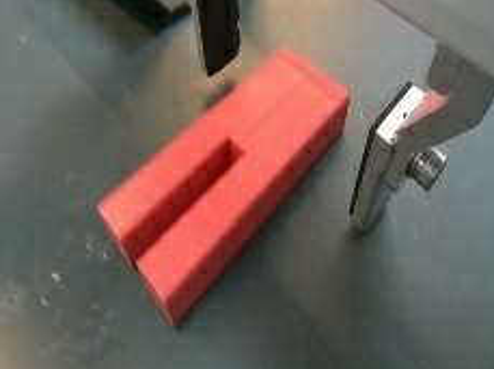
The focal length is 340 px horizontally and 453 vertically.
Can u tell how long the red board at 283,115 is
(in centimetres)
about 10 cm

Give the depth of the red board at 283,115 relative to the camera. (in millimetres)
about 141 mm

